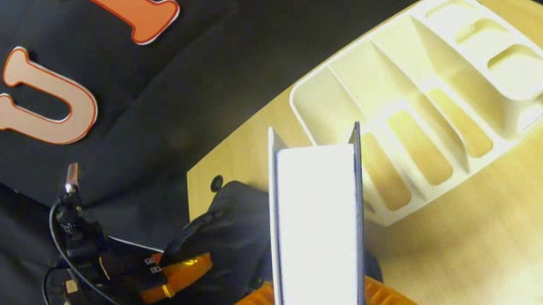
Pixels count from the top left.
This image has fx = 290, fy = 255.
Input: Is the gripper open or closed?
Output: Can't tell, its fingers are mostly hidden
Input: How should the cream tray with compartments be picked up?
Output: Grip it by one of its outer walls or its rim and keep it level as it is lifted.
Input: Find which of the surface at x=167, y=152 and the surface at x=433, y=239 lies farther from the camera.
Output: surface at x=167, y=152
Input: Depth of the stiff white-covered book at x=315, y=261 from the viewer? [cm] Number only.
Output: 10
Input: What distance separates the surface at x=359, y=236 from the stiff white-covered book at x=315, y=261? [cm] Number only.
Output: 2
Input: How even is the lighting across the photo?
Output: It is uneven, with the right side brightly lit and the left side mostly dark.
